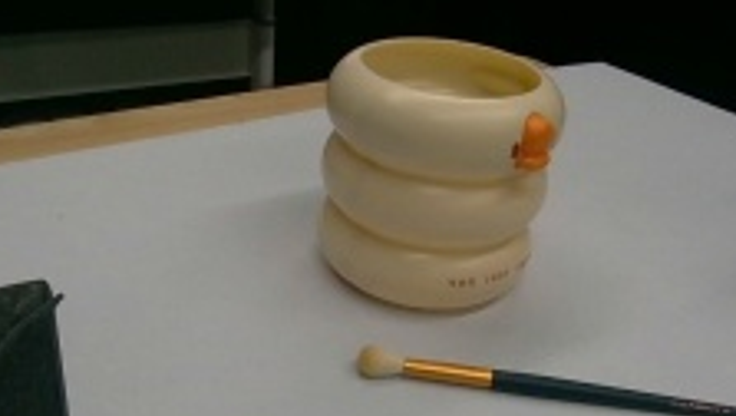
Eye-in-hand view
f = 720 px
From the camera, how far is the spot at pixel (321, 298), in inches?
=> Approximately 12.8 in
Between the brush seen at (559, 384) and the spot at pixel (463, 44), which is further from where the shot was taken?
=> The spot at pixel (463, 44)
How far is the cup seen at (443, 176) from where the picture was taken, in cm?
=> Approximately 28.7 cm
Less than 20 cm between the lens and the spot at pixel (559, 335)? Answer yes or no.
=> No
